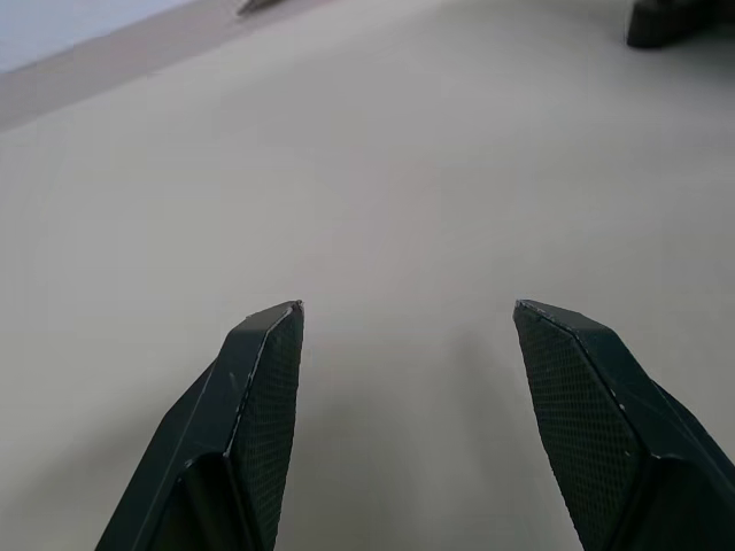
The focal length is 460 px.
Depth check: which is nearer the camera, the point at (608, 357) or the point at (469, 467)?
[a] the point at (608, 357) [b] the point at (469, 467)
[a] the point at (608, 357)
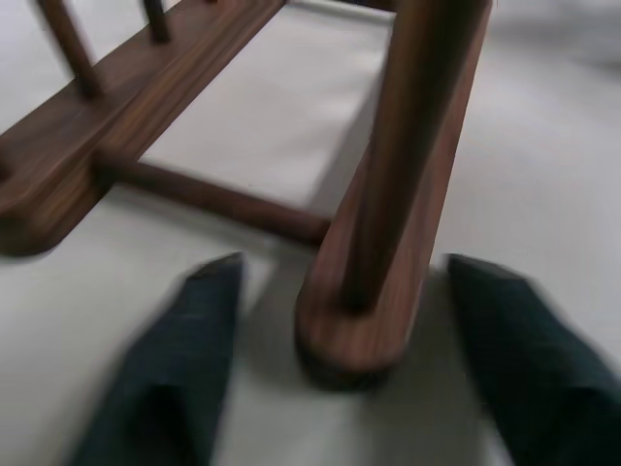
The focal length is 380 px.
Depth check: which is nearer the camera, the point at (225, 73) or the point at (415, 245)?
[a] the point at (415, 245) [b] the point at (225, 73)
[a] the point at (415, 245)
